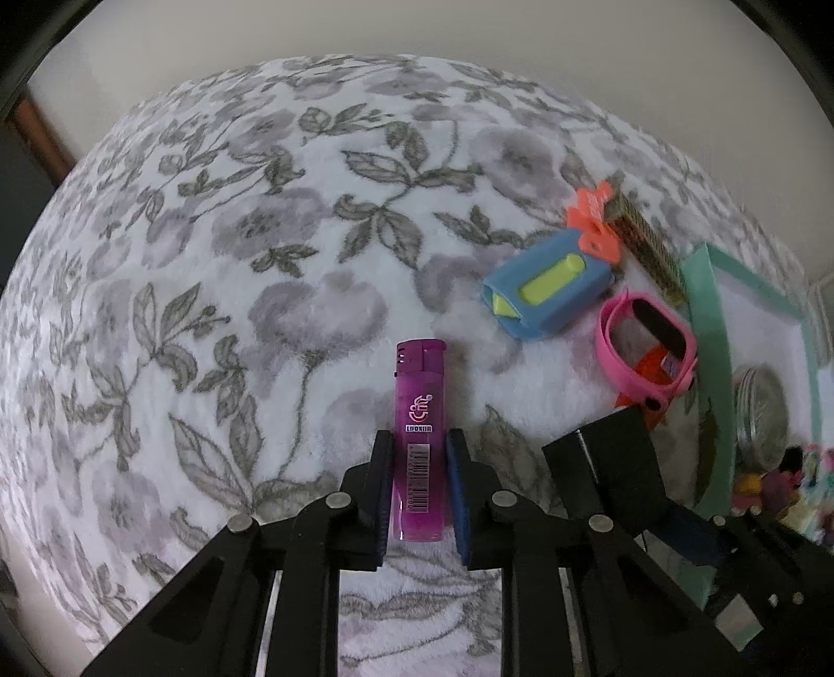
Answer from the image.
Tell me the distance between the camera and the purple lighter. No need to be exact.
Around 5 in.
Check whether the width of the purple lighter is under 2 in.
Yes
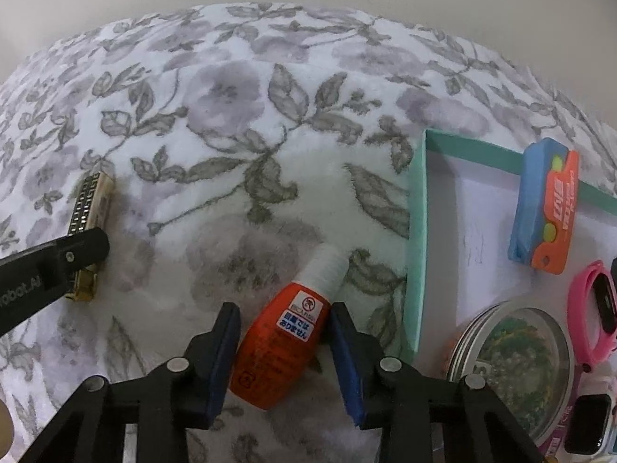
Tell me the distance between the camera and the orange glue bottle. No need to be exact.
Around 4 in.
Check whether the width of the orange glue bottle is under 2 in.
Yes
